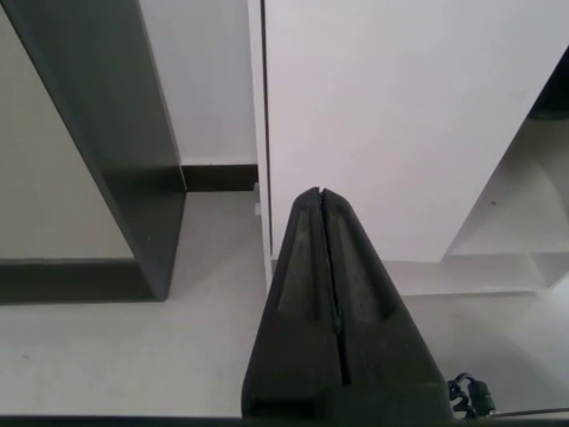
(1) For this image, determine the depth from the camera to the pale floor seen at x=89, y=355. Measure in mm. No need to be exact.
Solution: roughly 590 mm
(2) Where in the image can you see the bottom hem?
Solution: No bottom hem in view, so I can't say.
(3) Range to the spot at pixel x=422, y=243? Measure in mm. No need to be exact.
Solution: roughly 519 mm
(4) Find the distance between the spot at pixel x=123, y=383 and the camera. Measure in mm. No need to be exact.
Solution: roughly 566 mm
